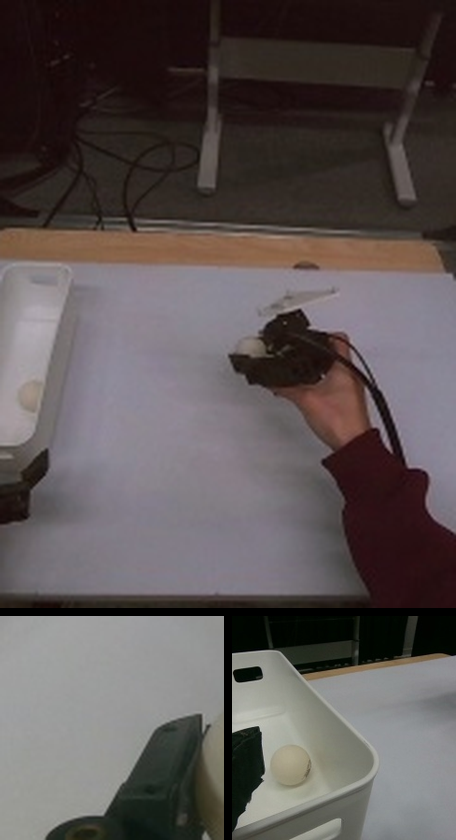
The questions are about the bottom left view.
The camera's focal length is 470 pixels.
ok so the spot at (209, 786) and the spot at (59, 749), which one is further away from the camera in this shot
the spot at (59, 749)
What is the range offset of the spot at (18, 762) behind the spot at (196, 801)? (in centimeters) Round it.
16 cm
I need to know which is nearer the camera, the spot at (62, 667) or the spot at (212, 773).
the spot at (212, 773)
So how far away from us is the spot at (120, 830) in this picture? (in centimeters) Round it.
7 cm
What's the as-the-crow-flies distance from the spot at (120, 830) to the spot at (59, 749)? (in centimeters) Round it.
17 cm
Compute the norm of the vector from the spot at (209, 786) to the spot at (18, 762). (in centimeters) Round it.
17 cm
